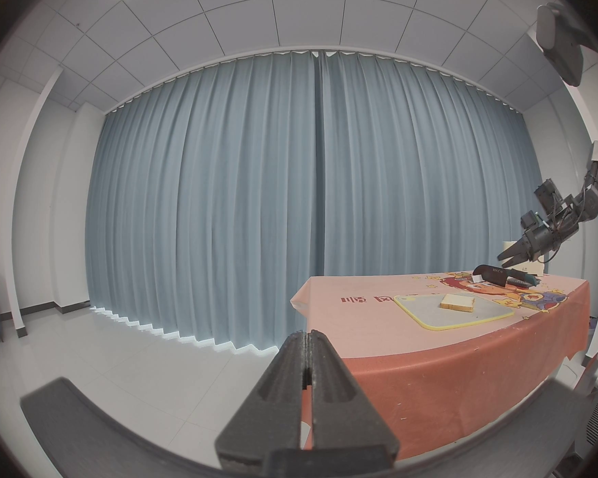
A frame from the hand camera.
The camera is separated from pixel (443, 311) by 0.30m.
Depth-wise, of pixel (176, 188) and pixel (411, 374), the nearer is pixel (411, 374).
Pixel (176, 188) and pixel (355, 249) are 1.56m apart.
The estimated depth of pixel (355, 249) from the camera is 1.24m.
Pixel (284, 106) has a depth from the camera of 1.30m.
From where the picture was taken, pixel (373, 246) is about 1.26m away.
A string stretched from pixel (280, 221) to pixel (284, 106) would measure 1.00m.
